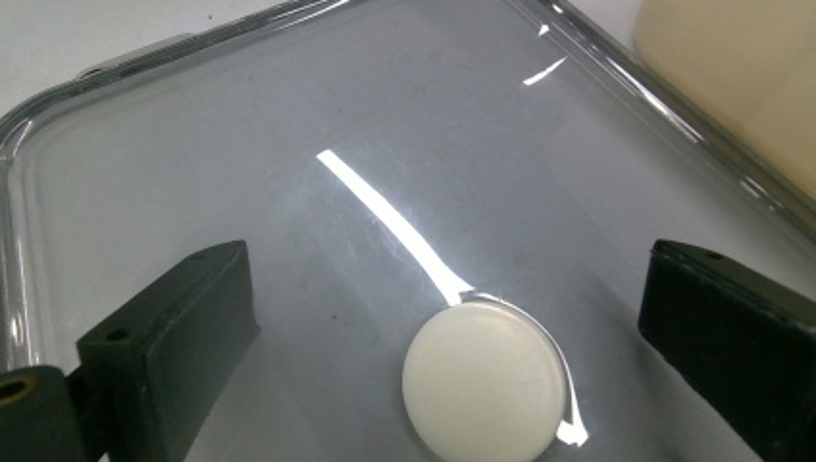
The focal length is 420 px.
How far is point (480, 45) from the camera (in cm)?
14.9
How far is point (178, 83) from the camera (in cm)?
14.7
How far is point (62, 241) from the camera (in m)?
0.119
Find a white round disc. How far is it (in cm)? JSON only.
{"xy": [484, 372], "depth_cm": 9.0}
